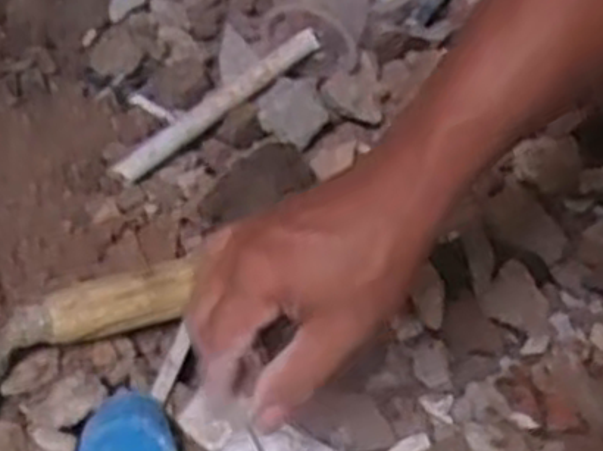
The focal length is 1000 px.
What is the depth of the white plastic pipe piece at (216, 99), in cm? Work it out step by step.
Edges: (119, 179), (316, 33)
Physical span: about 17.1 cm
Span in the image = sqrt((316 - 119)^2 + (179 - 33)^2) = 245 px
Depth = focal length * physical span / span in the image = 1000 * 17.1 / 245 = 69.8 cm
